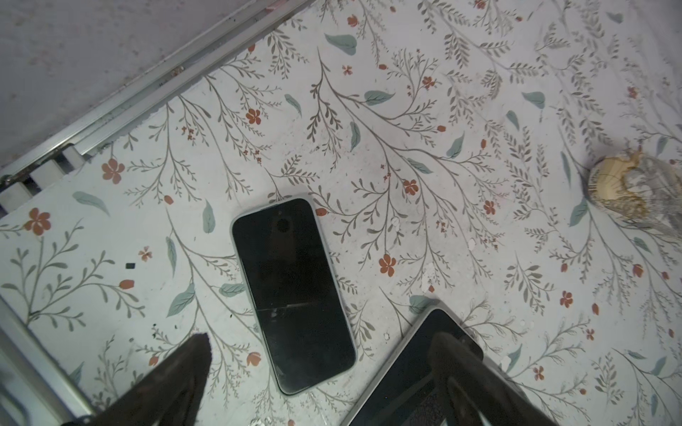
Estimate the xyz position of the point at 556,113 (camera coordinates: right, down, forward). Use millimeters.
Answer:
(268, -105, 271)

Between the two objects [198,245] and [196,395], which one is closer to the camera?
[196,395]

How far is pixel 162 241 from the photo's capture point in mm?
198

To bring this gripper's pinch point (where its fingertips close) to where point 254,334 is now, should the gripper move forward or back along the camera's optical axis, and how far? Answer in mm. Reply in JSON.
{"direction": "forward", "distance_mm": 111}

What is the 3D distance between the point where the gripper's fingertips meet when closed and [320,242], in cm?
11.7

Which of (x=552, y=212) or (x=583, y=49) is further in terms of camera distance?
(x=583, y=49)

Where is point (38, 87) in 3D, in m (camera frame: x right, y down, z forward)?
(-0.235, -0.097, 0.198)

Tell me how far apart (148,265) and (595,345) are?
45.0 centimetres

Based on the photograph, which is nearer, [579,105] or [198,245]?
[198,245]

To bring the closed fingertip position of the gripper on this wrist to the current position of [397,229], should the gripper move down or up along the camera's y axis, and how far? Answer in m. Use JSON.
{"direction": "up", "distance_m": 0.034}

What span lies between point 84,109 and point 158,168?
9.2 cm

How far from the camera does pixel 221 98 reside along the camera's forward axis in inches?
8.44

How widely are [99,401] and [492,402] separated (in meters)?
0.262

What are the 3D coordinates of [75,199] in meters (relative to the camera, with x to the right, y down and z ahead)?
(-0.195, -0.009, 0.190)

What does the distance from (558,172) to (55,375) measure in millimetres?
499

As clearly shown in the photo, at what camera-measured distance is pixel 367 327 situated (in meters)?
0.221

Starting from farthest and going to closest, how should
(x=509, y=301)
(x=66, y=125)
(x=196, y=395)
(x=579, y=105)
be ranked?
(x=579, y=105)
(x=509, y=301)
(x=66, y=125)
(x=196, y=395)

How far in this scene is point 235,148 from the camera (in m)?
0.213

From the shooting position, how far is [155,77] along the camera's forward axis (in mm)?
220

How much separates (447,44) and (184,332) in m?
0.366

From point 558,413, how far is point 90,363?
0.434 meters

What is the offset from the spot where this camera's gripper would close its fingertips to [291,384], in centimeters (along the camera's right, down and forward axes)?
(-2.3, 8.3, 10.4)

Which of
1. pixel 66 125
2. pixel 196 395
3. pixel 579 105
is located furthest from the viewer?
pixel 579 105

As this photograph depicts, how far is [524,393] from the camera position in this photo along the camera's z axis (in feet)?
0.788

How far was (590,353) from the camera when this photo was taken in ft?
0.838

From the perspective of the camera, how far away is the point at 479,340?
0.777 feet

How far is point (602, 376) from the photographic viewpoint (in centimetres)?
25.6
